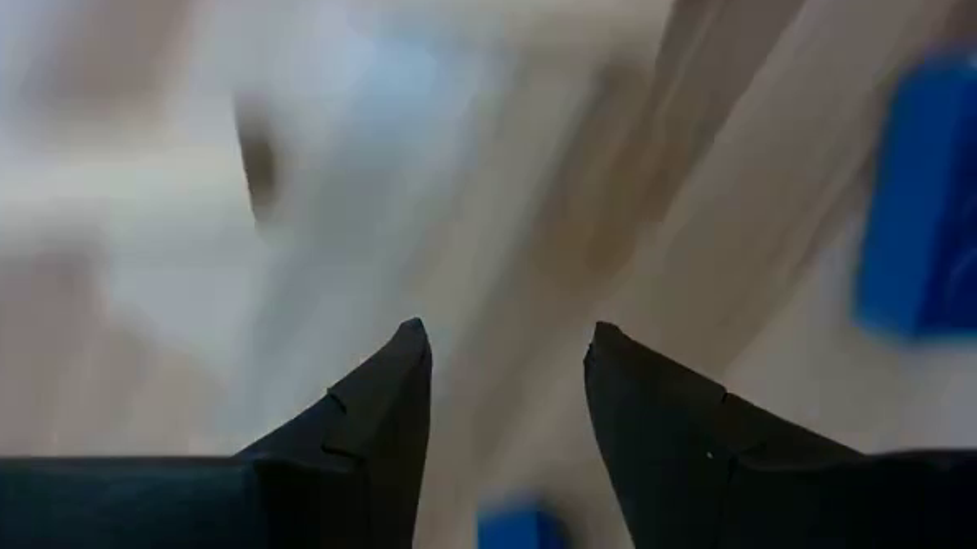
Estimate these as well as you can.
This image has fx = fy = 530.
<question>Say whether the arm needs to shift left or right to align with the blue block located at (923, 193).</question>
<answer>Right.</answer>
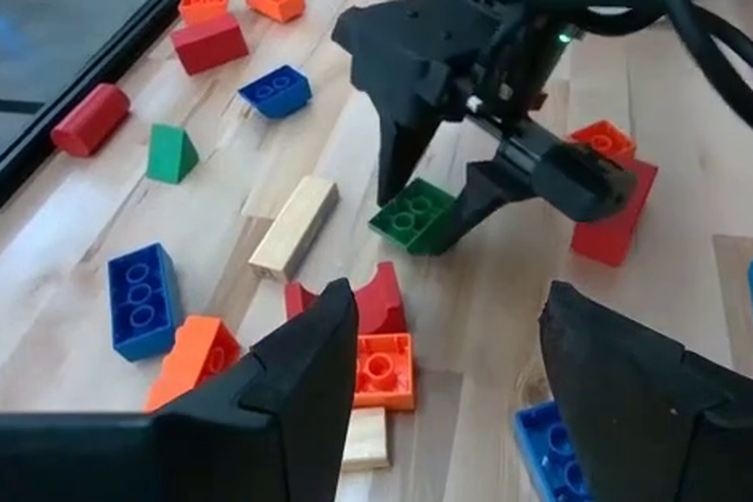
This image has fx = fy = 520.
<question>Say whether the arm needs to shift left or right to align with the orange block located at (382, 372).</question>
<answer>Left.</answer>
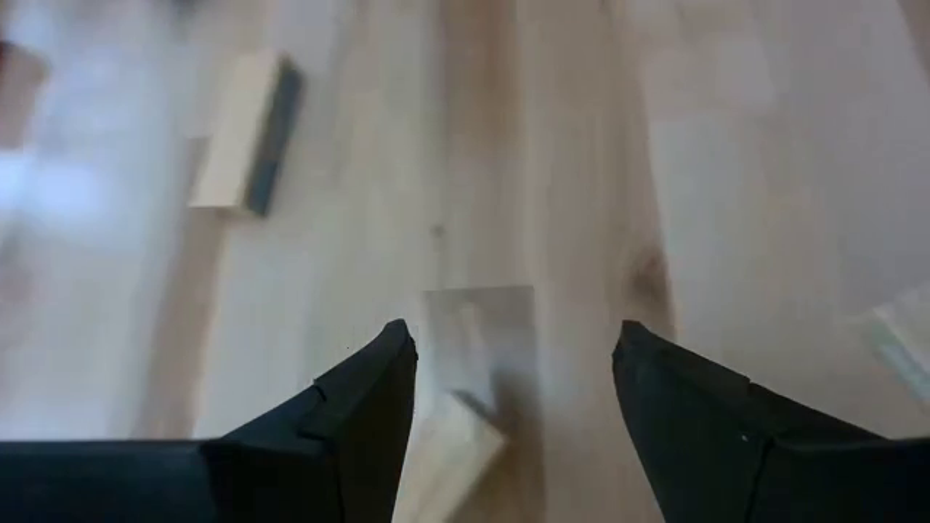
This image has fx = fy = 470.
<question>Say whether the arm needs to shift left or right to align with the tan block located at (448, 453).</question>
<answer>Left.</answer>
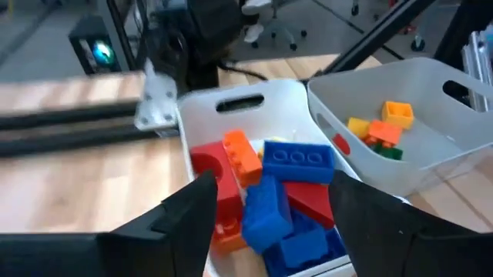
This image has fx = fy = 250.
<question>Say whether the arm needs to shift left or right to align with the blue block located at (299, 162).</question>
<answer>Right.</answer>
